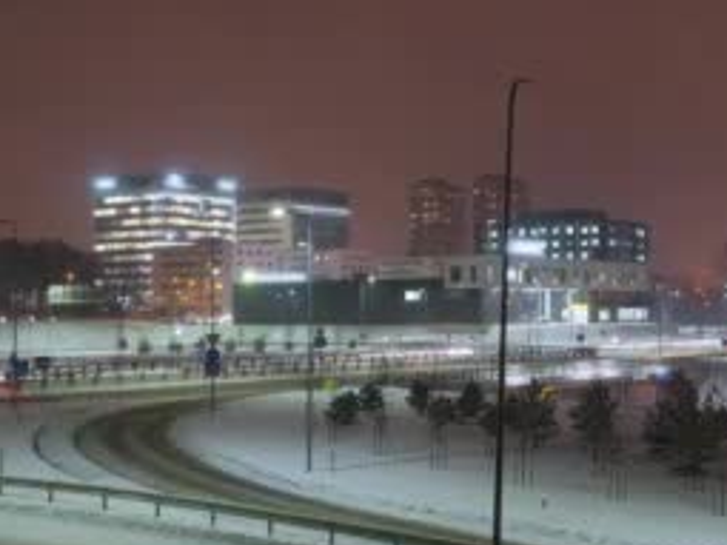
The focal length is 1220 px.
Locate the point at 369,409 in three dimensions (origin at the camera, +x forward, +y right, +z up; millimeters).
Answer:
(50869, 301, -5627)

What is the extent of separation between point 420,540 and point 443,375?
50.5 metres

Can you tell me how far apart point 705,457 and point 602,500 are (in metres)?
4.05

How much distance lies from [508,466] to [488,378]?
36042 mm

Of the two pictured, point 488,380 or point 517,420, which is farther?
point 488,380

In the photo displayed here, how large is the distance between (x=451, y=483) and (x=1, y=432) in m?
19.5

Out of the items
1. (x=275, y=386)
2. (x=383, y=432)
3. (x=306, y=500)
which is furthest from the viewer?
(x=275, y=386)

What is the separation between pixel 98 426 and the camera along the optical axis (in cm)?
5085

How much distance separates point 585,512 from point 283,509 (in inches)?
316

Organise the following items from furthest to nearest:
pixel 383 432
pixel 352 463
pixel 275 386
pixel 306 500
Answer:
pixel 275 386
pixel 383 432
pixel 352 463
pixel 306 500

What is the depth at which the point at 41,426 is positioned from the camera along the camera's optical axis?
50354 mm

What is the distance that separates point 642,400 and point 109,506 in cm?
3777

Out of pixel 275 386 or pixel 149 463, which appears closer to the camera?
pixel 149 463

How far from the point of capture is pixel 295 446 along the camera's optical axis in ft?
152

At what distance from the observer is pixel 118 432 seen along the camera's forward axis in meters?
49.2

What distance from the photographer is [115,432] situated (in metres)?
49.1

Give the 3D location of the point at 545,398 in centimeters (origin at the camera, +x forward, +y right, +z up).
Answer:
(4650, 699, -481)

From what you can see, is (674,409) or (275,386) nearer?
(674,409)

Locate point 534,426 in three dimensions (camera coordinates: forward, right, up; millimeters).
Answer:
(43986, 6194, -5567)

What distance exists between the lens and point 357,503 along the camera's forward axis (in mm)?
34936

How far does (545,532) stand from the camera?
98.1ft

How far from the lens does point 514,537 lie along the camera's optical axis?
29.7 metres

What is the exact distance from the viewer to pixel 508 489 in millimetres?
37025
